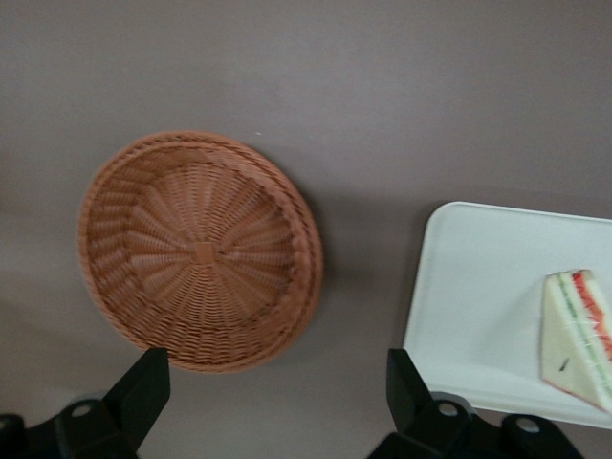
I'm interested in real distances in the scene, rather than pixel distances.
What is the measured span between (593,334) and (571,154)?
194 mm

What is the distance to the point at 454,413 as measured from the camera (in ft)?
0.330

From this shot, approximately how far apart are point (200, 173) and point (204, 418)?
1.189 feet

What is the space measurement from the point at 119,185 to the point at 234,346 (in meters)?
0.241

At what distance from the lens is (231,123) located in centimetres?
43.4

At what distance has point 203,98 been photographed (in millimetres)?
431

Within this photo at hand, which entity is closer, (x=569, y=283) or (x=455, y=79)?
(x=455, y=79)

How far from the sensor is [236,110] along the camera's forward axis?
0.430 meters

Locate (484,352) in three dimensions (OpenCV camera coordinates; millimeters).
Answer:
(224, 150, 470)

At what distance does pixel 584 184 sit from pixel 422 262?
195 mm

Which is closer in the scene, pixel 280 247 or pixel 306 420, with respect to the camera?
pixel 280 247

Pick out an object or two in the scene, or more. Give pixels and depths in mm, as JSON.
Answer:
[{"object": "basket", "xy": [202, 251], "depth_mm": 466}, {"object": "tray", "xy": [478, 288], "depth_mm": 450}, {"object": "sandwich", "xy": [576, 335], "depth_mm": 393}]

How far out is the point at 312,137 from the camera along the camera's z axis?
0.428 meters

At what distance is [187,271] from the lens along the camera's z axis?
0.476 metres

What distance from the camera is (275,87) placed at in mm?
419

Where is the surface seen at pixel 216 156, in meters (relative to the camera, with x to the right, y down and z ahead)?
(-0.101, -0.086, 0.409)

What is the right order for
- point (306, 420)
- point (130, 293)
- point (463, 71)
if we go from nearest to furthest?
point (463, 71)
point (130, 293)
point (306, 420)

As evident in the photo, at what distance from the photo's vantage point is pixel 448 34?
0.387 meters
